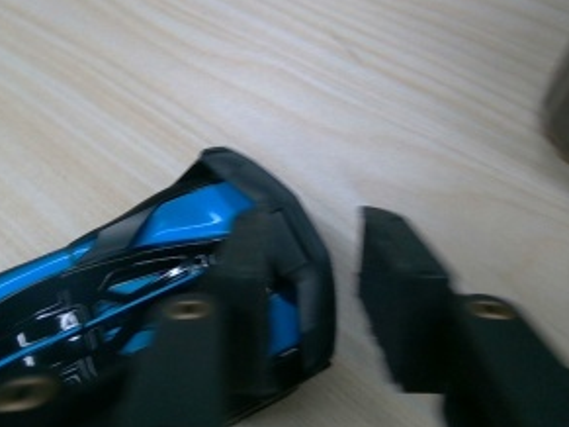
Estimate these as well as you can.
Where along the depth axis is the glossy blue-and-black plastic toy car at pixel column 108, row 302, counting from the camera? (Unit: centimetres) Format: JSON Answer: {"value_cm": 9}
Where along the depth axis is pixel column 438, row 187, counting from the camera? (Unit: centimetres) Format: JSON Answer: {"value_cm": 15}
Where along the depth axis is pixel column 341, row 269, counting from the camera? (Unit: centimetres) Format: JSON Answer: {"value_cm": 14}
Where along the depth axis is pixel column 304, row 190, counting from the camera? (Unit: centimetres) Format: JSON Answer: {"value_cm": 15}
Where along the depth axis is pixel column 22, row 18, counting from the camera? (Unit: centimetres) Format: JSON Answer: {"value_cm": 21}
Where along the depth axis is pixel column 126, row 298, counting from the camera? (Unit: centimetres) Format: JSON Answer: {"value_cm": 9}
